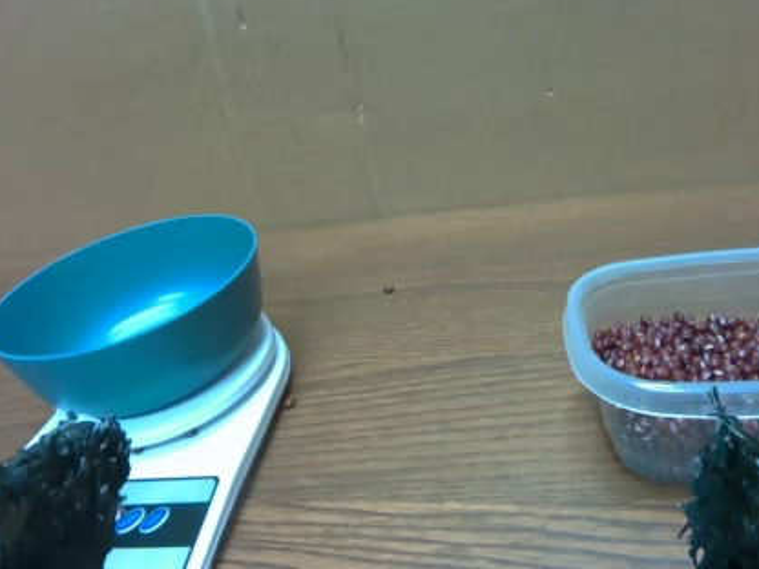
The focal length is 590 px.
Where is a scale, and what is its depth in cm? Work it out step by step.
Position in the image: (196, 442)
Endpoints: (130, 418), (250, 470)
Apparent size = sqrt((250 - 130)**2 + (470 - 418)**2) = 131 px
True size ~ 7.8 cm
Depth = focal length * true size / apparent size = 590 * 7.8 / 131 = 35.1 cm
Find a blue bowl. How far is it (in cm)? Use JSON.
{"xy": [152, 332], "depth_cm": 31.0}
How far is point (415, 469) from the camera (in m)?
0.326
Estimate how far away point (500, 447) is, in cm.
32.9
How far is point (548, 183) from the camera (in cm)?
60.9
